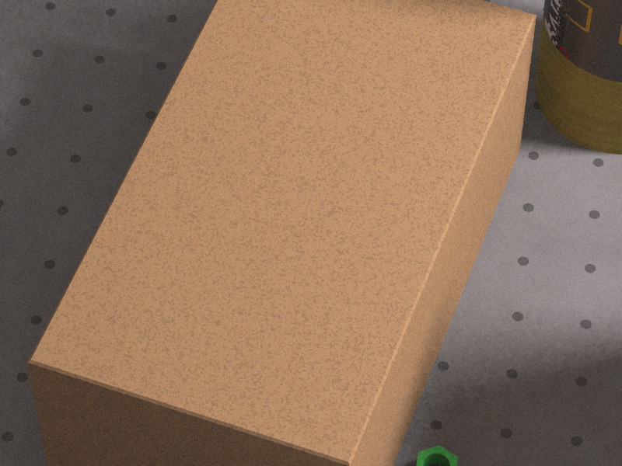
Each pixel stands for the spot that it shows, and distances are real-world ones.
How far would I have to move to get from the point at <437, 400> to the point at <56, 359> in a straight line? 0.141 meters.
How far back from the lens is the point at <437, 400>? 0.758 meters.
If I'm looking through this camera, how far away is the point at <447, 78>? 0.741 meters.
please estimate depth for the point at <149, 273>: 0.697 meters.
